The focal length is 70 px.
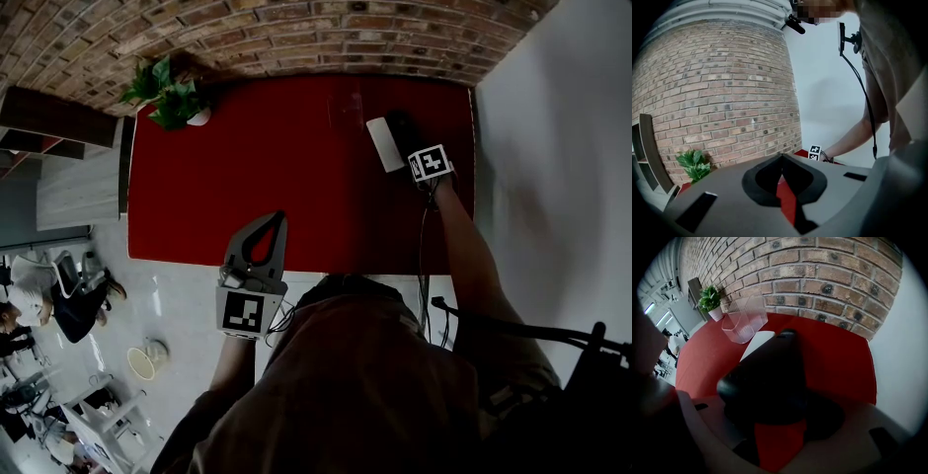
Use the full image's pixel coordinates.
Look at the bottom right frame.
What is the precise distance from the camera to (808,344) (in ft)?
0.560

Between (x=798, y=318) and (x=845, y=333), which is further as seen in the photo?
(x=798, y=318)

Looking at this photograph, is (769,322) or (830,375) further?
(769,322)

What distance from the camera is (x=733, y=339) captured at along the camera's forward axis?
186 mm

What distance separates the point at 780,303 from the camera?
0.290 m

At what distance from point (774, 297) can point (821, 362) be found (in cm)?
33.9

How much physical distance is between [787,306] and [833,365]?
30.4 centimetres

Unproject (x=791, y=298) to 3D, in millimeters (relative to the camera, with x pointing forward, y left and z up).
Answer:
(249, -37, 235)

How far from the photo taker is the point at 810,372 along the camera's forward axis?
127 mm

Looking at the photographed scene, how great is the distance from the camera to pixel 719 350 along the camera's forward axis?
7.65 inches

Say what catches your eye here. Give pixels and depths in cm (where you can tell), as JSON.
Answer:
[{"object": "empty clear bin", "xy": [745, 321]}, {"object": "white remote", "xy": [756, 342], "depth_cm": 16.9}, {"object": "black remote", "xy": [770, 371]}, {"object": "plant", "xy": [710, 300]}]

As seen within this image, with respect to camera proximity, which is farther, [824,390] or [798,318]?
[798,318]

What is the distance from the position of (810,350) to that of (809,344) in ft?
0.059

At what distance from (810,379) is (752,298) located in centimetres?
24.4

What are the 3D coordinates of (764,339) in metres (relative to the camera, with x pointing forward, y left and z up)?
(0.171, 0.046, 0.035)

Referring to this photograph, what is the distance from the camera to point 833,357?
139 mm

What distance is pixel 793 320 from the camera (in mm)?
247

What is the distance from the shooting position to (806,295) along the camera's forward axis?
21.6 centimetres
